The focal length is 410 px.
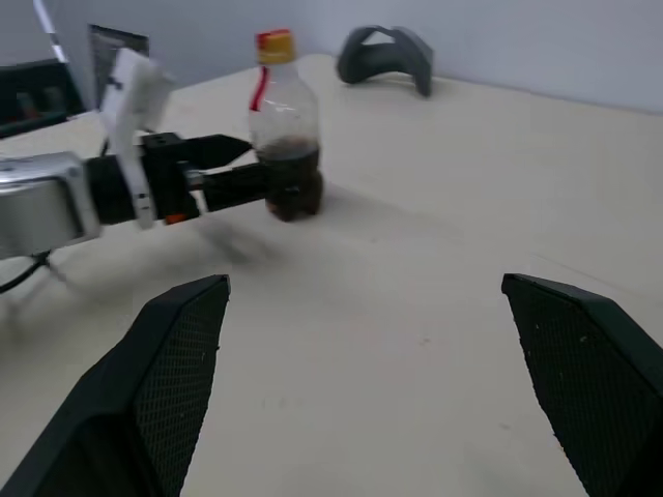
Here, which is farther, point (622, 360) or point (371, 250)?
point (371, 250)

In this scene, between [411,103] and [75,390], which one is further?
[411,103]

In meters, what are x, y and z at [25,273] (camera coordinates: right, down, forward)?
(-0.256, 0.022, 0.343)

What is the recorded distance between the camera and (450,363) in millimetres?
262

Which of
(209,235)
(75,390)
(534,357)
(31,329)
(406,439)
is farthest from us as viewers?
(209,235)

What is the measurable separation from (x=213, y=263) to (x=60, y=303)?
12.6 centimetres

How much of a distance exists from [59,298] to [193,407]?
32.3cm

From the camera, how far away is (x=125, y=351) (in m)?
0.064

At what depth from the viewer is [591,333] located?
2.79 inches

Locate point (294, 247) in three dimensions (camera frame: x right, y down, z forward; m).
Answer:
(-0.029, 0.000, 0.371)

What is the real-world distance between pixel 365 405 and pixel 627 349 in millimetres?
197

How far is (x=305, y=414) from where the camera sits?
0.789 feet

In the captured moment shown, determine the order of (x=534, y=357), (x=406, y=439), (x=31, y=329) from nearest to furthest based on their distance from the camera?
(x=534, y=357) → (x=406, y=439) → (x=31, y=329)

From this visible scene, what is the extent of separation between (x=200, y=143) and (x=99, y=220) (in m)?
0.109

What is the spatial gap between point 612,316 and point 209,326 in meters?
0.078

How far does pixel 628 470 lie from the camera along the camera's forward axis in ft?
0.206

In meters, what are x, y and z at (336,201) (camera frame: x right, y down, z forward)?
(0.010, -0.049, 0.424)

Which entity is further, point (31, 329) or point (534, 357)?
point (31, 329)

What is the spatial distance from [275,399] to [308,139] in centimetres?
20.9

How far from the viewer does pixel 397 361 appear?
0.266 meters

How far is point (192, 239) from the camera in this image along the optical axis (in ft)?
1.267

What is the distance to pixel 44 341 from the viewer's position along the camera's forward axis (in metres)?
0.299

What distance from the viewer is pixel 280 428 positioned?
234 mm
